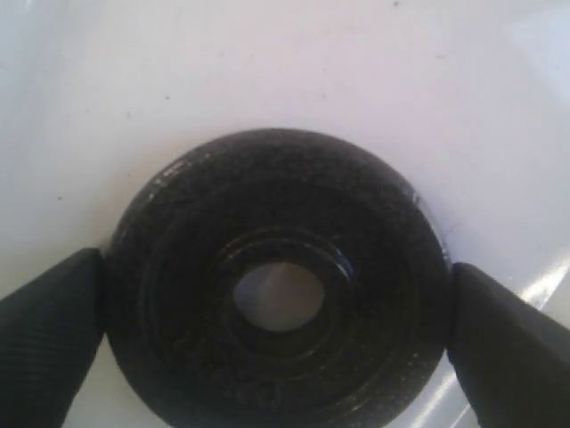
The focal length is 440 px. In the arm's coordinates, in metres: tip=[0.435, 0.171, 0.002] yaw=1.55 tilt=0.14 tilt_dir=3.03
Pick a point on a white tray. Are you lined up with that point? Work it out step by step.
White tray: pixel (267, 71)
Going straight down, the gripper lands at: (282, 305)
Offset right in the picture ≈ -0.005 m
Offset up in the picture ≈ 0.063 m
Picture right, in the arm's axes = (cos(yaw), sin(yaw)) = (cos(1.55), sin(1.55)) = (0.021, 1.000)
Picture up, in the arm's axes = (-sin(yaw), cos(yaw)) = (-1.000, 0.021)
Move = offset right × picture right + offset up × picture up = -0.005 × (0.021, 1.000) + 0.063 × (-1.000, 0.021) = (-0.063, -0.004) m
New position = tip + move = (0.435, 0.171) + (-0.063, -0.004) = (0.372, 0.167) m
Distance to move = √((-0.063)² + (-0.004)²) = 0.063 m
Lined up (within 0.02 m)? 0.063 ≥ 0.02, so no
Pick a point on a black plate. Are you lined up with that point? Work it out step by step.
Black plate: pixel (178, 267)
Going straight down, the gripper lands at: (282, 305)
Offset right in the picture ≈ -0.027 m
Offset up in the picture ≈ 0.014 m
Picture right, in the arm's axes = (cos(yaw), sin(yaw)) = (cos(1.55), sin(1.55)) = (0.021, 1.000)
Picture up, in the arm's axes = (-sin(yaw), cos(yaw)) = (-1.000, 0.021)
Move = offset right × picture right + offset up × picture up = -0.027 × (0.021, 1.000) + 0.014 × (-1.000, 0.021) = (-0.015, -0.027) m
New position = tip + move = (0.435, 0.171) + (-0.015, -0.027) = (0.420, 0.144) m
Distance to move = √((-0.015)² + (-0.027)²) = 0.031 m
Lined up (within 0.02 m)? 0.031 ≥ 0.02, so no
